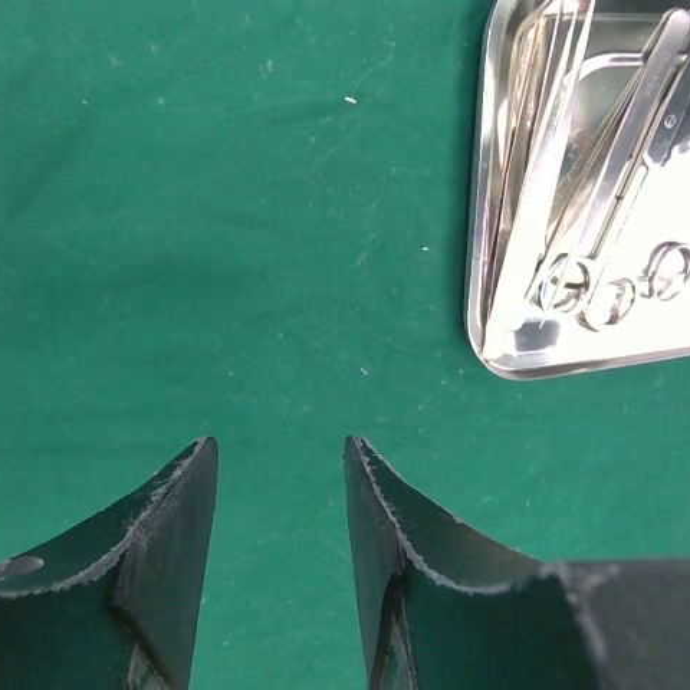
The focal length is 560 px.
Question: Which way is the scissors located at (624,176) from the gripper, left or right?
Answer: To center on the scissors located at (624,176), the arm must translate right.

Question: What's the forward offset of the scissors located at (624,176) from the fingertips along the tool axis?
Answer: The forward offset of the scissors located at (624,176) from the gripper's fingertips along the gripper's pointing direction is 0.127 m.

